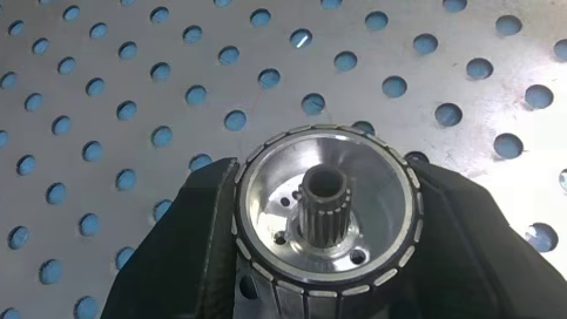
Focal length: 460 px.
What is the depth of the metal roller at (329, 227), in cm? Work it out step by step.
Physical size ≈ 3.6 cm
Endpoints: (237, 227), (419, 227)
Apparent size = 419 − 237 = 182 px
Depth = focal length × physical size / apparent size = 460 × 3.6 / 182 = 9.1 cm
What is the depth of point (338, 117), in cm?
12.2
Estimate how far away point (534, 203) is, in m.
0.103
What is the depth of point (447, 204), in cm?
8.2
